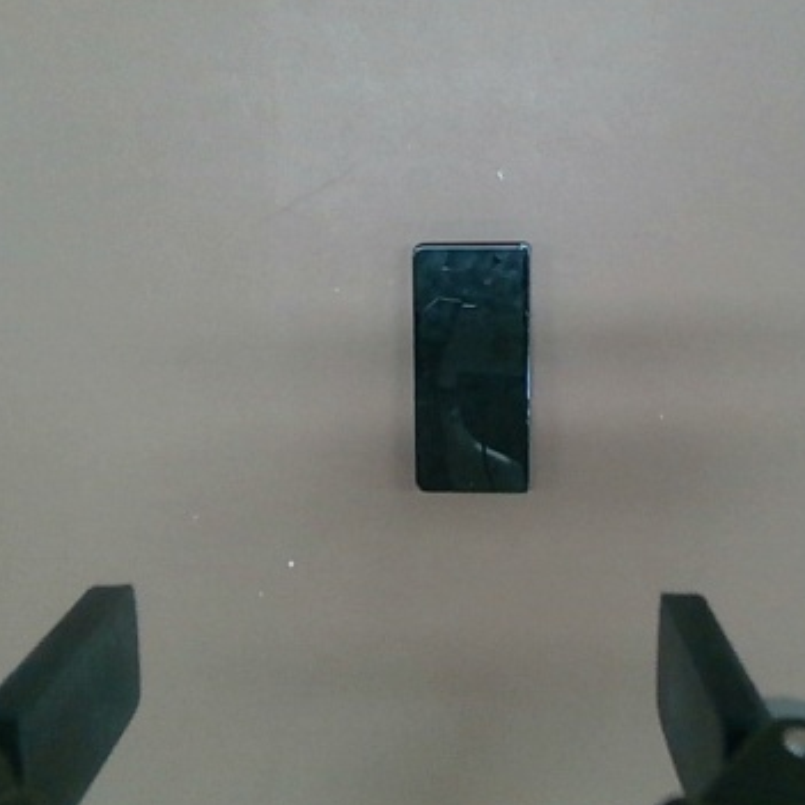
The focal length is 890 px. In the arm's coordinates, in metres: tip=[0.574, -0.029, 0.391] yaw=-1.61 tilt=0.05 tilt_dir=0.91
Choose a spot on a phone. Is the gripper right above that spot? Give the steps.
Phone: pixel (471, 287)
Where the gripper would land: (464, 331)
Offset right in the picture ≈ 0.004 m
Offset up in the picture ≈ 0.027 m
Picture right, in the arm's axes = (cos(yaw), sin(yaw)) = (cos(-1.61), sin(-1.61)) = (-0.039, -0.999)
Picture up, in the arm's axes = (-sin(yaw), cos(yaw)) = (0.999, -0.039)
Move = offset right · picture right + offset up · picture up = 0.004 · (-0.039, -0.999) + 0.027 · (0.999, -0.039) = (0.027, -0.005) m
Goal = tip + move = (0.574, -0.029) + (0.027, -0.005) = (0.601, -0.034) m
Distance to move = √(0.027² + (-0.005)²) = 0.027 m
Lined up (within 0.02 m)? 0.027 ≥ 0.02, so no
